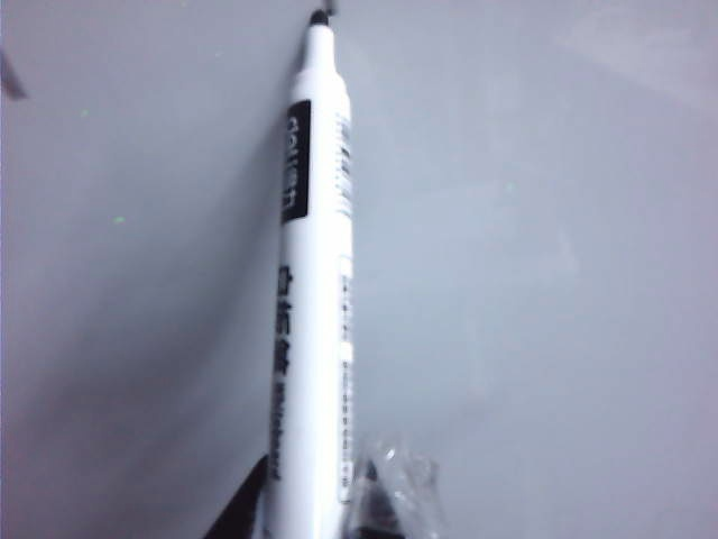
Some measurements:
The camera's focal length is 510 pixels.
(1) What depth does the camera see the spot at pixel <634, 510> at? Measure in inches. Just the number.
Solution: 8.4
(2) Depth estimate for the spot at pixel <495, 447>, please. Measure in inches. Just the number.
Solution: 8.0
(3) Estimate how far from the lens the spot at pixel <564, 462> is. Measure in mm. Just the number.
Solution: 204
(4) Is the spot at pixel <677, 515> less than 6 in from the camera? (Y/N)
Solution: N
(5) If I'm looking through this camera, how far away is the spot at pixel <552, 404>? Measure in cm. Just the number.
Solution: 19.3
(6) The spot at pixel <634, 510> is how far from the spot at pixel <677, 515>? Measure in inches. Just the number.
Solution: 0.7
